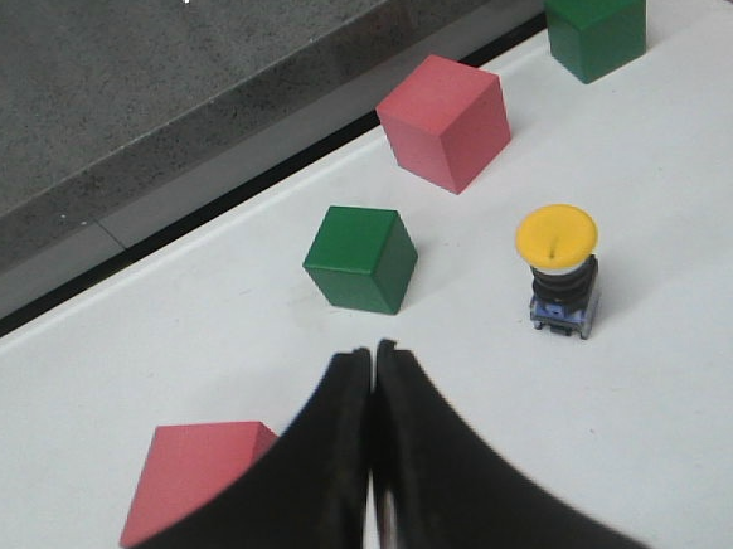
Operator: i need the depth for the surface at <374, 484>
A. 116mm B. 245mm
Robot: A. 116mm
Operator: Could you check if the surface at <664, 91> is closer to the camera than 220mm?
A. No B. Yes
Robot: A. No
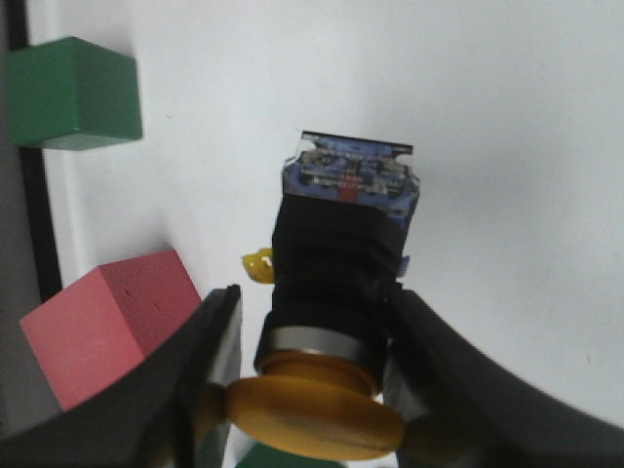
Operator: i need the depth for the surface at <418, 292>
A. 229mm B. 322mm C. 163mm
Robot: A. 229mm
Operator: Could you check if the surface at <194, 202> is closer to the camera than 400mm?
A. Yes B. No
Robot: A. Yes
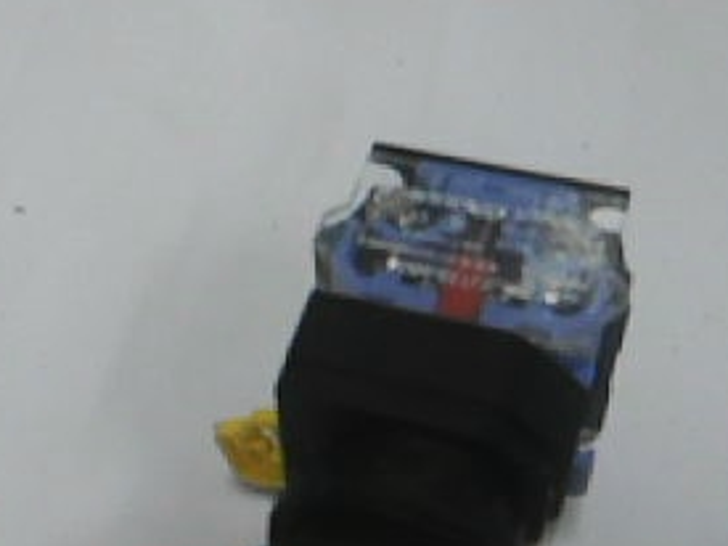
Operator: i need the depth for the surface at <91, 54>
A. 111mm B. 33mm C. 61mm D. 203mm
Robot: D. 203mm
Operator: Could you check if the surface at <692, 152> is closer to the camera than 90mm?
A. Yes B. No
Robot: B. No
